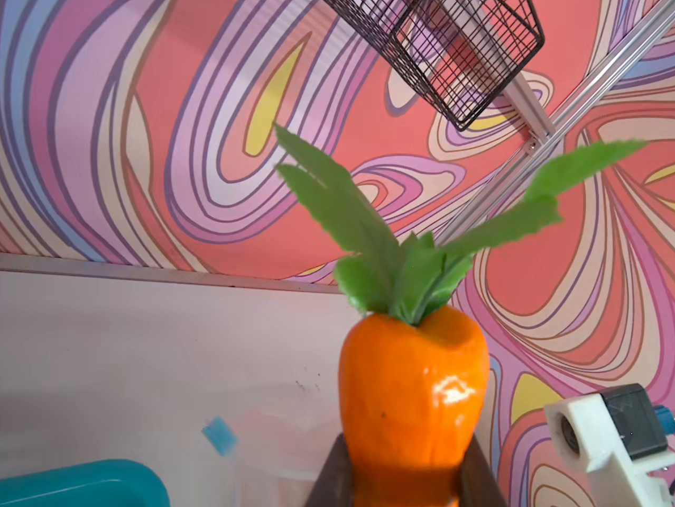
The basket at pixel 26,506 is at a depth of 0.221 m.
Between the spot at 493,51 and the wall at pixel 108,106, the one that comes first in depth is the wall at pixel 108,106.
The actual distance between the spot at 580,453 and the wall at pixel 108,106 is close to 0.452 m.
